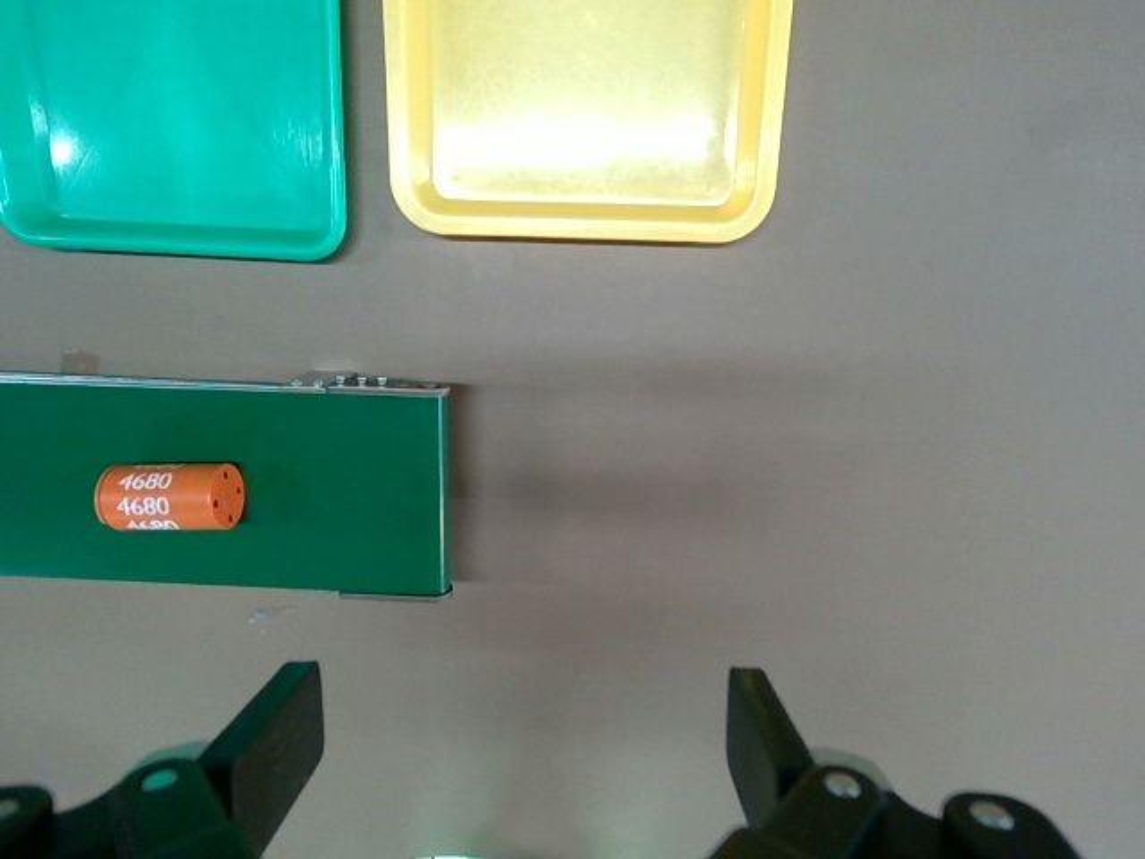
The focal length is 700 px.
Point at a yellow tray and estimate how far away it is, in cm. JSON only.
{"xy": [550, 117], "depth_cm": 48.7}
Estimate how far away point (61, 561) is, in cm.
50.9
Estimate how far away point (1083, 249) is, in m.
0.501
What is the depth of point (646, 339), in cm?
52.6
